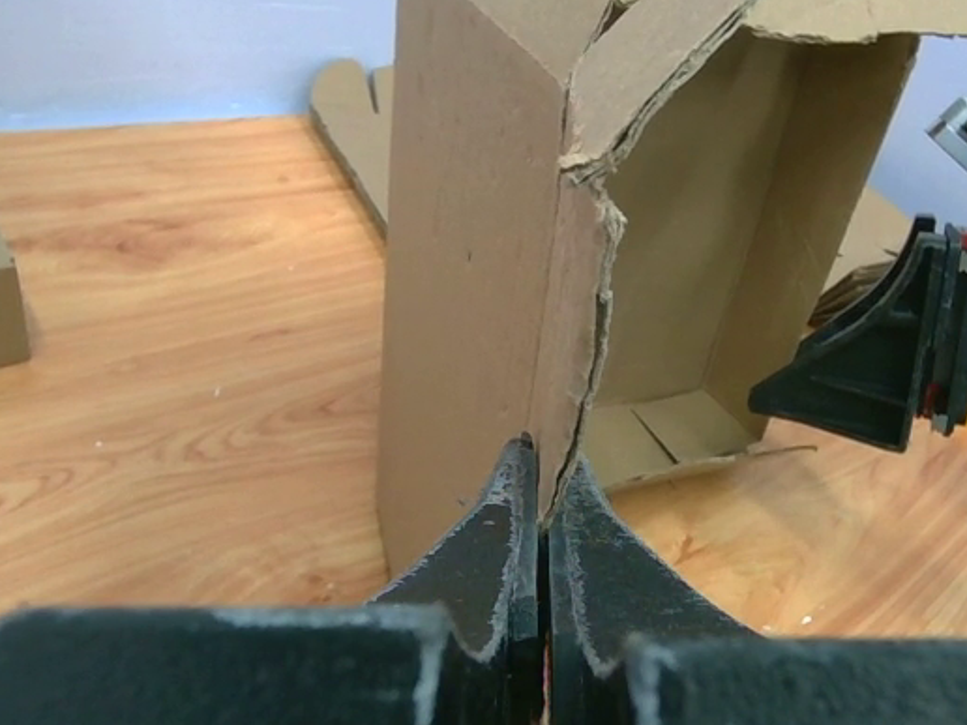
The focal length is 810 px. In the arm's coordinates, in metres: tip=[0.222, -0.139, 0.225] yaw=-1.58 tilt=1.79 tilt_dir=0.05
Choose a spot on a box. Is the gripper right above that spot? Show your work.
Box: pixel (656, 62)
Where the gripper would land: (545, 456)
Gap right in the picture ≈ -0.003 m
Gap up in the picture ≈ 0.006 m
Picture right, in the arm's axes = (cos(yaw), sin(yaw)) = (cos(-1.58), sin(-1.58)) = (-0.009, -1.000)
Picture up, in the arm's axes = (-sin(yaw), cos(yaw)) = (1.000, -0.009)
Move = gap right · picture right + gap up · picture up = -0.003 · (-0.009, -1.000) + 0.006 · (1.000, -0.009) = (0.006, 0.003) m
Goal = tip + move = (0.222, -0.139) + (0.006, 0.003) = (0.228, -0.136) m
Distance to move = √(0.006² + 0.003²) = 0.007 m
Lined up (within 0.02 m)? 0.007 < 0.02, so yes
